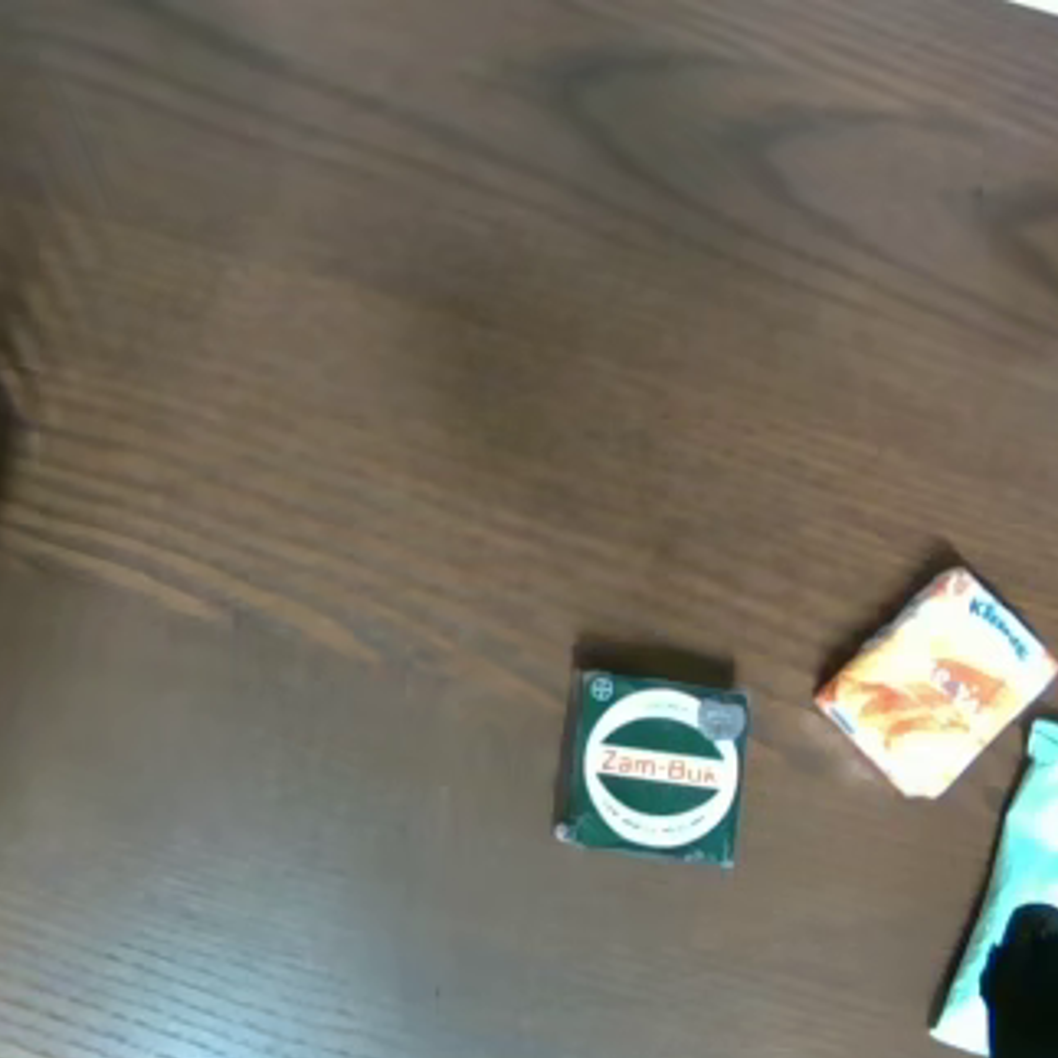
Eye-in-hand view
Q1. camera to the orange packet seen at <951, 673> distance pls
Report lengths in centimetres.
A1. 39.3

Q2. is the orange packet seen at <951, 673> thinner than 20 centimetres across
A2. yes

